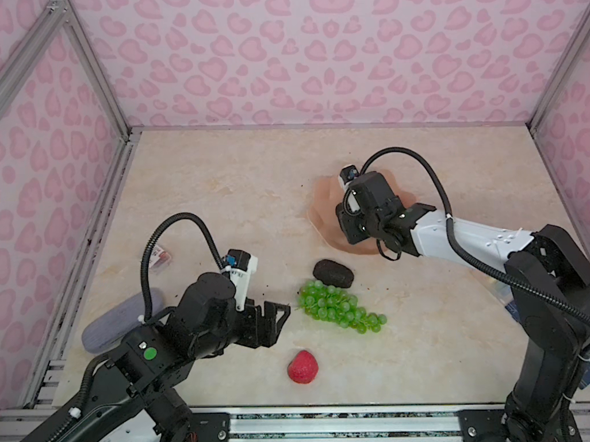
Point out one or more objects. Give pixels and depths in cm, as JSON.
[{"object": "red strawberry", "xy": [303, 367], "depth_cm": 77.7}, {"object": "dark avocado near bowl", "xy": [328, 271], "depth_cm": 90.6}, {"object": "green grape bunch", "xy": [329, 303], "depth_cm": 85.6}]
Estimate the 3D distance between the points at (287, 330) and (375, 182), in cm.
36.8
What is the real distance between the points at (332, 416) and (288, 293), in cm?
24.4
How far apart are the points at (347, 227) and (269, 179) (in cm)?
33.4
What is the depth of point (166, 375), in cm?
53.1
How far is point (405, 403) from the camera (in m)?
0.769
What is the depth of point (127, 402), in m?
0.500
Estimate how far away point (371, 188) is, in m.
0.728
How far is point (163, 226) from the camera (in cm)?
58.1
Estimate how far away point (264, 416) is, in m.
0.779
